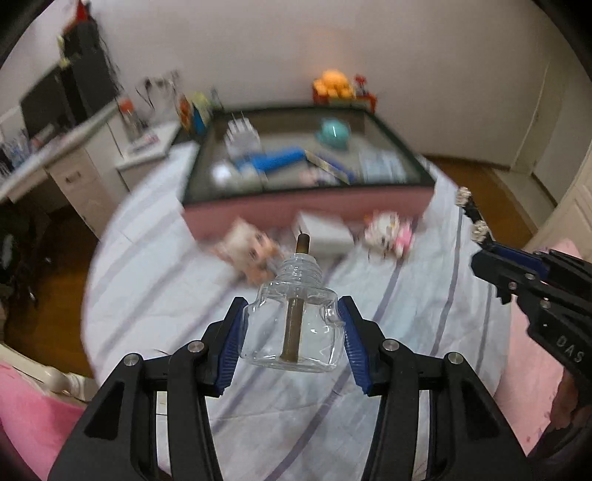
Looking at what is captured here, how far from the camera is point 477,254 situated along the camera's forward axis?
0.112 metres

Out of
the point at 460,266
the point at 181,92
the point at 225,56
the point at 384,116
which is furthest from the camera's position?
the point at 384,116

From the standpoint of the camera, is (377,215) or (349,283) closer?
(349,283)

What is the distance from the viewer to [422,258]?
8.60 inches

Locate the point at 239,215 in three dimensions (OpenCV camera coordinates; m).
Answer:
(-0.050, -0.027, 0.221)

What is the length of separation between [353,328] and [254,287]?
0.415 ft

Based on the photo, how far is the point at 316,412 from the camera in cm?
13.6

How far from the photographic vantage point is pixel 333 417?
5.23 inches

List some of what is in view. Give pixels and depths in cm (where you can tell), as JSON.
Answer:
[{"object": "white box", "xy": [326, 233], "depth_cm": 20.7}, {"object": "pink-white plush toy", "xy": [392, 233], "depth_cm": 21.3}, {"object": "doll", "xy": [248, 252], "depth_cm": 19.2}, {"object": "clear glass bottle", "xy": [294, 326]}, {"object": "pink storage box", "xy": [307, 207], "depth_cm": 22.5}]

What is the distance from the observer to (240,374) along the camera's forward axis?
15.5cm

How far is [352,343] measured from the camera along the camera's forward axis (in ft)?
0.292

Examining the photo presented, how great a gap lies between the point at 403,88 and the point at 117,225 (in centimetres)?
168.2

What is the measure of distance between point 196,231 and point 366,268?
0.589 ft

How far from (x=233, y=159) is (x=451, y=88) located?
185.1 centimetres

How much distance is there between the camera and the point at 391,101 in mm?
1217

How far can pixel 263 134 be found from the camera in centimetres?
37.0

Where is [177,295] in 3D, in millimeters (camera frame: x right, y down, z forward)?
(-107, 49, 194)

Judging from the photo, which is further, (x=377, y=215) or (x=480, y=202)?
(x=480, y=202)
